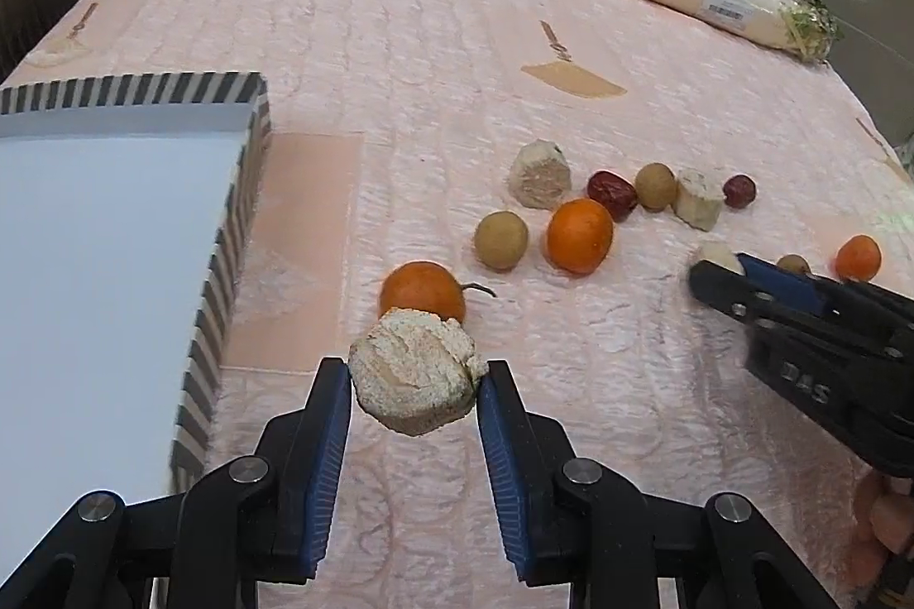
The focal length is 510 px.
Operator: More than 5 cm wide: is that true of the fruit group at [502, 236]?
(A) Yes (B) No
Robot: (B) No
Operator: Let's figure out how wide the beige round chunk at [539, 172] is.
(A) 3.0 cm (B) 1.4 cm
Robot: (A) 3.0 cm
Operator: What's the depth of the beige round chunk at [539, 172] in this frame?
(A) 23.4 cm (B) 38.1 cm
Robot: (A) 23.4 cm
